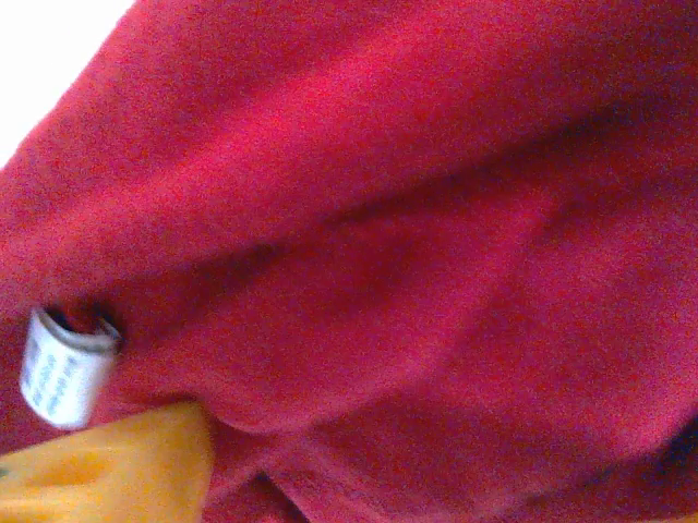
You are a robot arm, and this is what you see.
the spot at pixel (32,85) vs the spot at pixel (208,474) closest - the spot at pixel (208,474)
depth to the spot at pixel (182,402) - 3.5 in
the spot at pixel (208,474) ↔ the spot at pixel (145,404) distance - 0.9 in
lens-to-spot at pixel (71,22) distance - 6.2 in
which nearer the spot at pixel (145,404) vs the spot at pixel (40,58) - the spot at pixel (145,404)
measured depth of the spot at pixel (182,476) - 3.2 in
